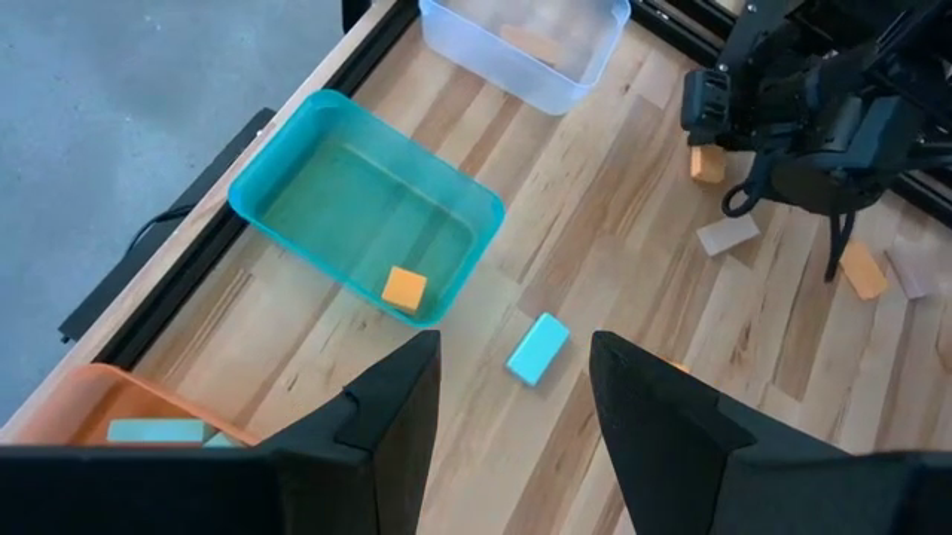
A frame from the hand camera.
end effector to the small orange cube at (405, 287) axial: 27.3 centimeters
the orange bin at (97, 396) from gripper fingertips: 36.5 centimeters
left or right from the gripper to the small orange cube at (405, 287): Left
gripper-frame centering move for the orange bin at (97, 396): Left: 27.9 centimeters; down: 14.1 centimeters
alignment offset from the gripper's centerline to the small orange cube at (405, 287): Left: 7.2 centimeters; down: 9.3 centimeters
